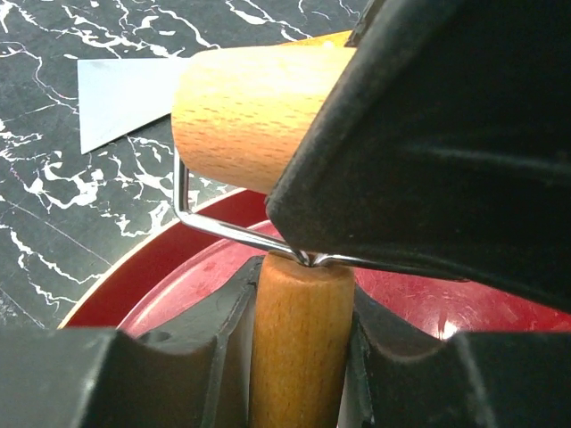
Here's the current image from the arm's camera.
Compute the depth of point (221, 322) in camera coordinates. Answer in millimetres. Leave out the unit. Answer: 83
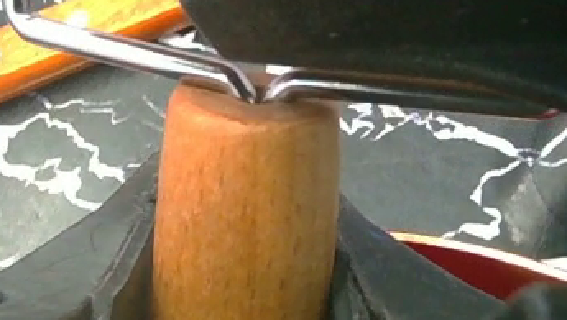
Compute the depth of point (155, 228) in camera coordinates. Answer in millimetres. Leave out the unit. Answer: 97
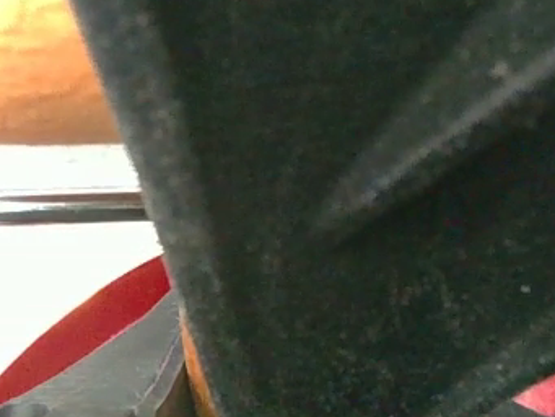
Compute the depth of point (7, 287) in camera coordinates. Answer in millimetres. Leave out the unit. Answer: 234
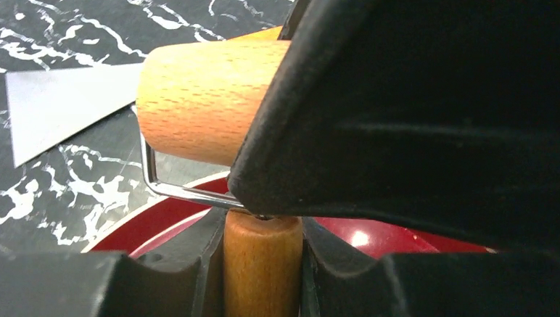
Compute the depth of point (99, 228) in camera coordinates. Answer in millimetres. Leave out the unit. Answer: 186
